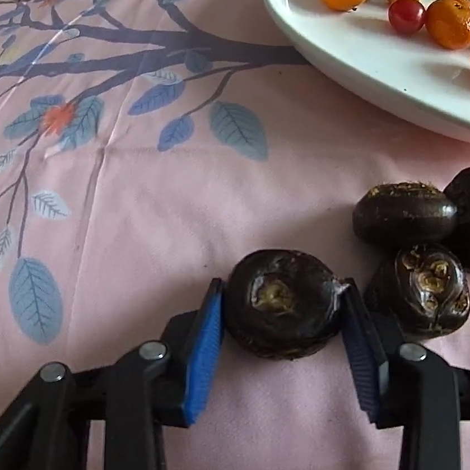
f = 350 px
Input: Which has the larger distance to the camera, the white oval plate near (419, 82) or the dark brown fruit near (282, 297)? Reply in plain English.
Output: Between the white oval plate near (419, 82) and the dark brown fruit near (282, 297), the object deeper in the scene is the white oval plate.
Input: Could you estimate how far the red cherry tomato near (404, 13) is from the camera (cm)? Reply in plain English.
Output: Along the camera's viewing axis, the red cherry tomato near (404, 13) is 21.7 cm out.
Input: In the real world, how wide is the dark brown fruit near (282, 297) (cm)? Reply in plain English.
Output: The estimated width of the dark brown fruit near (282, 297) is 3.8 cm.
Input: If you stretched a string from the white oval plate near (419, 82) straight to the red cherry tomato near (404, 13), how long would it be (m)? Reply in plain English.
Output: The distance separating the white oval plate near (419, 82) and the red cherry tomato near (404, 13) is roughly 0.063 m.
